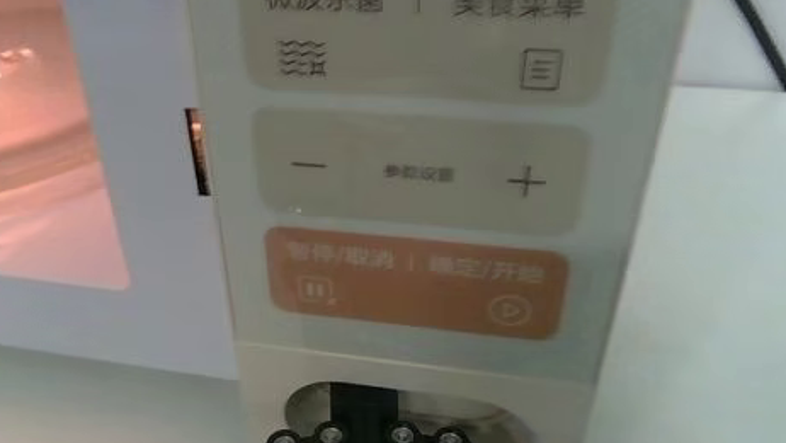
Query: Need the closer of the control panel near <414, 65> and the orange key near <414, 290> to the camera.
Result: control panel
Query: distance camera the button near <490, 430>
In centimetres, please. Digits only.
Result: 16.2
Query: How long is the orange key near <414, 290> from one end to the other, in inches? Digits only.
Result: 2.3
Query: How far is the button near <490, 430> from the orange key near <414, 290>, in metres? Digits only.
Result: 0.053
